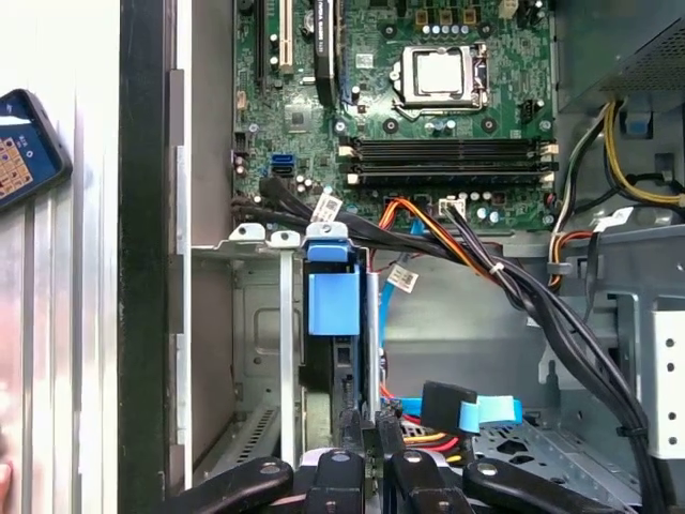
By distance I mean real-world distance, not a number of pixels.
Please give distance of pixel (338, 189) from pixel (644, 488). -> 250 mm
Between pixel (230, 459) and pixel (272, 69), how much farther out is the latter? -> 96 mm
In three-dimensional space, how far apart are pixel (230, 459) and pixel (86, 313)? -> 196 mm
Need to know the nearer one: pixel (644, 488) or pixel (338, 189). -> pixel (644, 488)
Let me know the depth of pixel (86, 313). -> 338 mm
Please report the distance between the lens and pixel (480, 329). -> 335 mm
How far does pixel (426, 302) lie from the point of view of this shot? -> 336 mm
